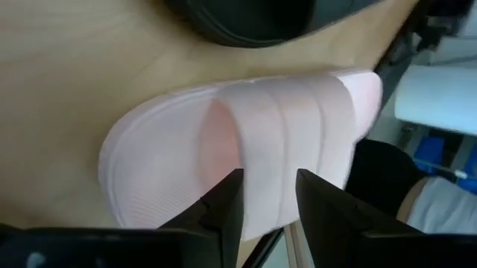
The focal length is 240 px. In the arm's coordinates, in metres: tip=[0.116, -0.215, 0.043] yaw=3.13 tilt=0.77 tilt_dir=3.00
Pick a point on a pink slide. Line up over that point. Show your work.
Pink slide: pixel (272, 126)
Where the gripper would land: (228, 159)
Error right in the image ≈ 0.021 m
Error up in the image ≈ 0.016 m
Image right, in the arm's axes = (cos(yaw), sin(yaw)) = (cos(3.13), sin(3.13)) = (-1.000, 0.012)
Image up, in the arm's axes = (-sin(yaw), cos(yaw)) = (-0.012, -1.000)
Move = error right × image right + error up × image up = 0.021 × (-1.000, 0.012) + 0.016 × (-0.012, -1.000) = (-0.021, -0.016) m
Goal = tip + move = (0.116, -0.215) + (-0.021, -0.016) = (0.095, -0.231) m
Distance to move = √((-0.021)² + (-0.016)²) = 0.026 m
Lined up before the move (within 0.02 m)? 0.026 ≥ 0.02, so no
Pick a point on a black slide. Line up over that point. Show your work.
Black slide: pixel (242, 23)
Where the gripper would land: (228, 159)
Error right in the image ≈ 0.020 m
Error up in the image ≈ 0.064 m
Image right, in the arm's axes = (cos(yaw), sin(yaw)) = (cos(3.13), sin(3.13)) = (-1.000, 0.012)
Image up, in the arm's axes = (-sin(yaw), cos(yaw)) = (-0.012, -1.000)
Move = error right × image right + error up × image up = 0.020 × (-1.000, 0.012) + 0.064 × (-0.012, -1.000) = (-0.021, -0.064) m
Goal = tip + move = (0.116, -0.215) + (-0.021, -0.064) = (0.095, -0.279) m
Distance to move = √((-0.021)² + (-0.064)²) = 0.067 m
Lined up before the move (within 0.02 m)? 0.067 ≥ 0.02, so no
